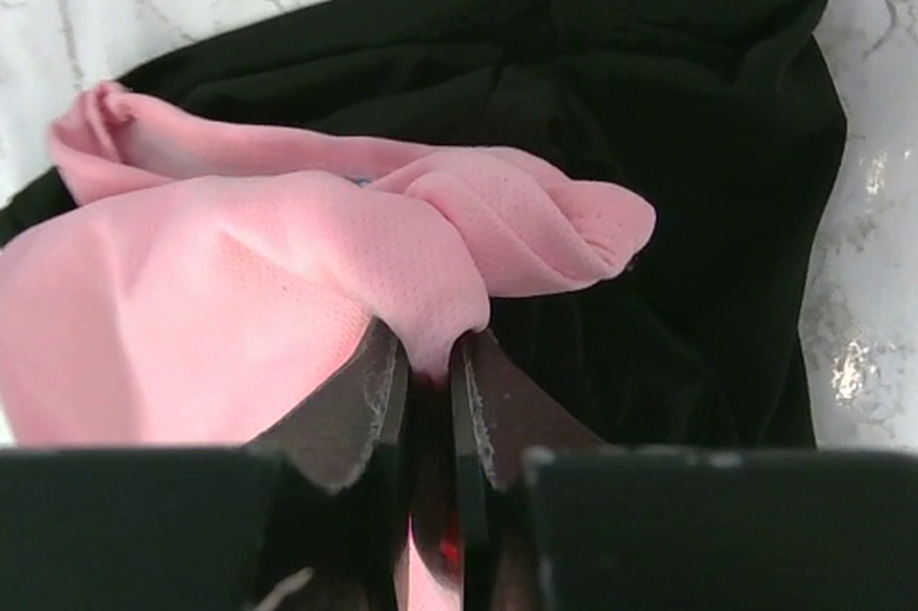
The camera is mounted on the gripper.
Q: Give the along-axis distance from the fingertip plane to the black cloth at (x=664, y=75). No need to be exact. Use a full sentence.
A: Only counting the approach direction, the black cloth at (x=664, y=75) is forward of the fingertip plane by 2 inches.
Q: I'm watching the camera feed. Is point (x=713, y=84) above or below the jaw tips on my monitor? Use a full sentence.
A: Point (x=713, y=84) appears above the jaw tips in the photo.
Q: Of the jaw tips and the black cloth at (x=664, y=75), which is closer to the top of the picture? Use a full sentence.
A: The black cloth at (x=664, y=75) is nearer the top of the picture than the jaw tips.
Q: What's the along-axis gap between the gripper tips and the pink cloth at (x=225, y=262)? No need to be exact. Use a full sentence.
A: Measured along the approach axis, the fingertips are short of the pink cloth at (x=225, y=262) by 1 inch.
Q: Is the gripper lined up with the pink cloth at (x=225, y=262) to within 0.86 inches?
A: no
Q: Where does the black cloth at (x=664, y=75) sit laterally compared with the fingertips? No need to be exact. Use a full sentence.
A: The left/right displacement of the black cloth at (x=664, y=75) relative to the tool tip is 2 inches right.
